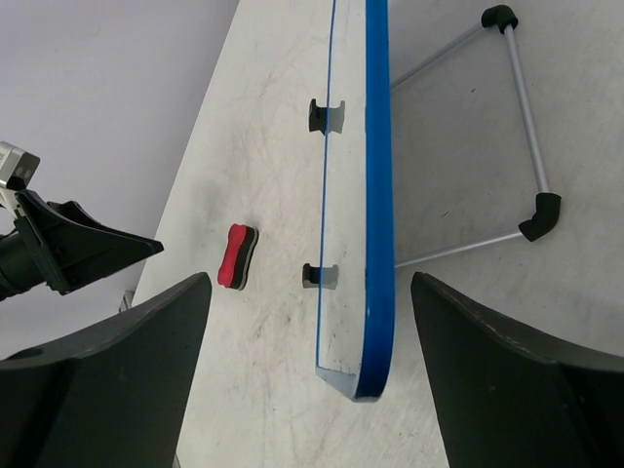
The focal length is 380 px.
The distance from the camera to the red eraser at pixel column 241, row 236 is 41.8cm.
